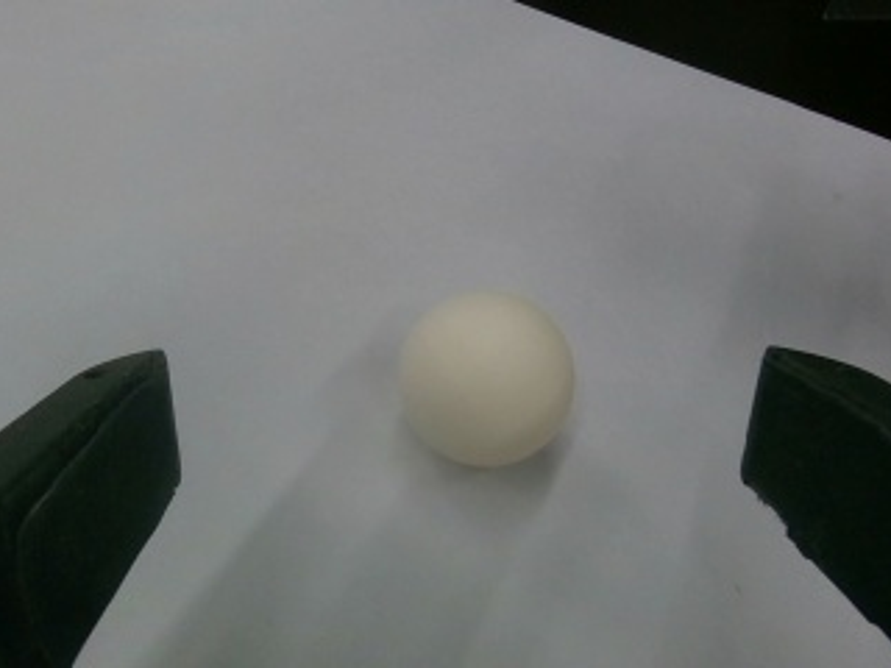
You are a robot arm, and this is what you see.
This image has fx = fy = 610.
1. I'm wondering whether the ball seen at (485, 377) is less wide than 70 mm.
Yes
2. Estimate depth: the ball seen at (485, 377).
0.124 m
